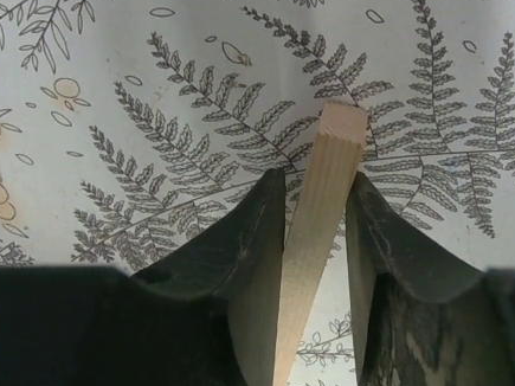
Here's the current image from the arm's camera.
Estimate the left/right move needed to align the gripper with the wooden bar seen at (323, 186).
Right: 0.002 m.
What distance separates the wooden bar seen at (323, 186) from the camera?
0.134 m.
